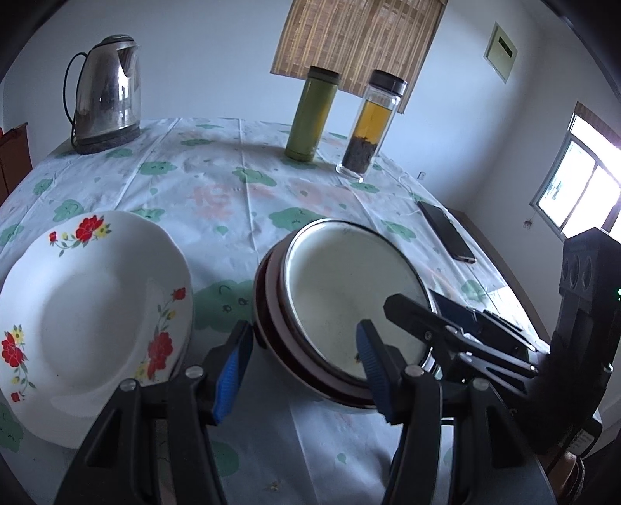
Give the depth of pixel (314,179) relative to the camera. Use m.
0.372
Give the depth of pixel (170,121) relative to the camera. Use m.
0.446
Give the depth of pixel (158,246) relative to the camera. Use m.
0.146
Give the depth of pixel (346,108) relative to the camera. Use m.
1.543
Give the depth of pixel (120,274) relative to the camera. Use m.
0.141
Give the depth of pixel (296,376) relative to the camera. Use m.
0.096
How far does pixel (474,285) sit from pixel (346,108) (m)?
1.767
